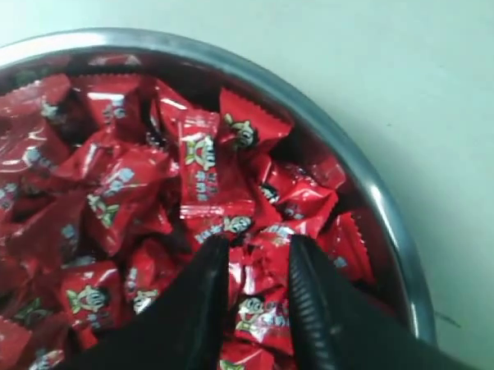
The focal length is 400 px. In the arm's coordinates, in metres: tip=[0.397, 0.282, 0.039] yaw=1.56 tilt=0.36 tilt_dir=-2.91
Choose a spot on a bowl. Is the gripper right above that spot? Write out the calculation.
Bowl: pixel (195, 66)
Spot straight below the gripper: (266, 238)
Gap right in the image ≈ -0.027 m
Gap up in the image ≈ 0.064 m
Image right, in the arm's axes = (cos(yaw), sin(yaw)) = (cos(1.56), sin(1.56)) = (0.011, 1.000)
Image up, in the arm's axes = (-sin(yaw), cos(yaw)) = (-1.000, 0.011)
Move = gap right * image right + gap up * image up = -0.027 * (0.011, 1.000) + 0.064 * (-1.000, 0.011) = (-0.064, -0.026) m
New position = tip + move = (0.397, 0.282) + (-0.064, -0.026) = (0.333, 0.256) m
Length of the move = sqrt((-0.064)^2 + (-0.026)^2) = 0.069 m
Lined up (within 0.02 m)? 0.069 >= 0.02, so no
